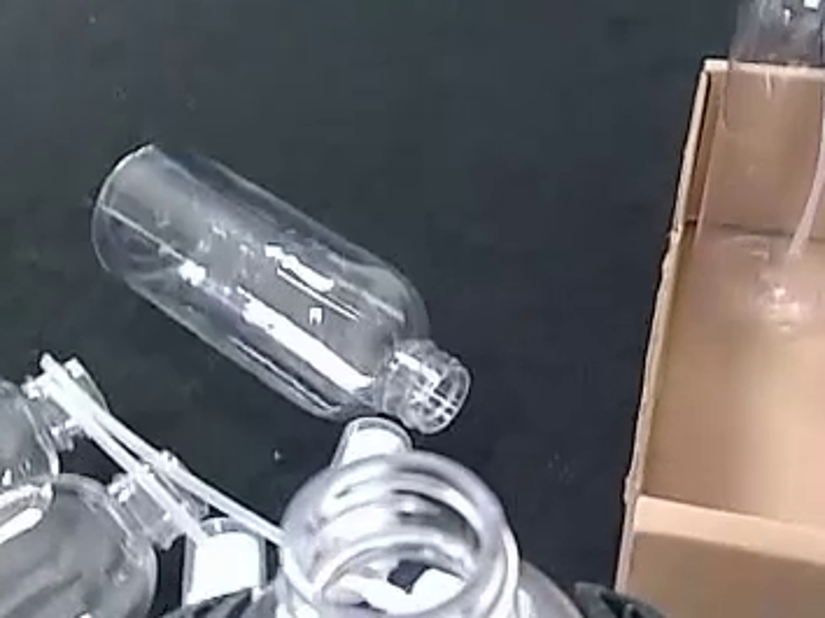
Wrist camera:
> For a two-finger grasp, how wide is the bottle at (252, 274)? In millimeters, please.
39 mm
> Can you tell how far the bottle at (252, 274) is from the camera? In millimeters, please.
260 mm
